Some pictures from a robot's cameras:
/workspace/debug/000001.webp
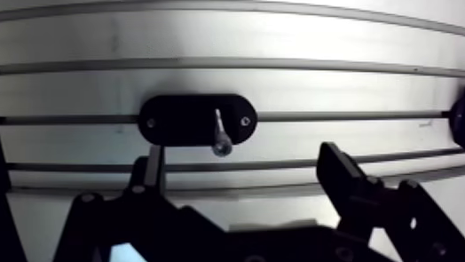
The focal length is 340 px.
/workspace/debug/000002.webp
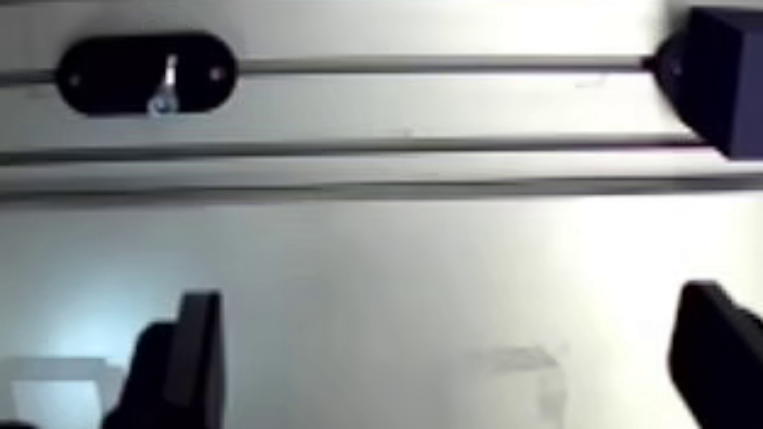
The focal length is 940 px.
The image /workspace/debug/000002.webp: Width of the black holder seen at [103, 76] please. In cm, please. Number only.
4.4
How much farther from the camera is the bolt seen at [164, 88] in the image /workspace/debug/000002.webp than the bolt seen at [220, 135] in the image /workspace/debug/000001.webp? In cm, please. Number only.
23.4
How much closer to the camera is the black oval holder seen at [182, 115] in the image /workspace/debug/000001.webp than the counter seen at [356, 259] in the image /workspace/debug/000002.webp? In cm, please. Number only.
28.5
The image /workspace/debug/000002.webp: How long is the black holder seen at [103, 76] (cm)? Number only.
10.5
